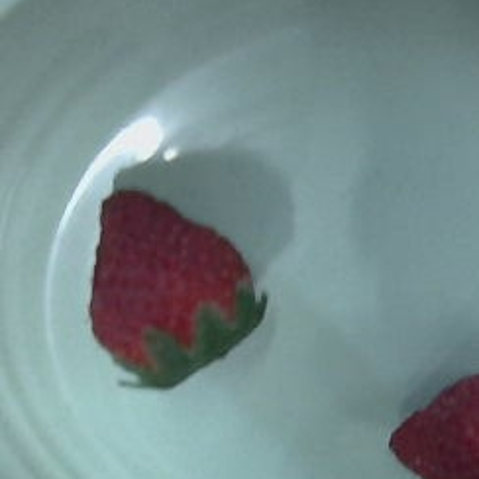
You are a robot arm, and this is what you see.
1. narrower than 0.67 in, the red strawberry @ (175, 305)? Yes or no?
no
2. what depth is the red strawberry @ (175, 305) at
around 16.0 cm
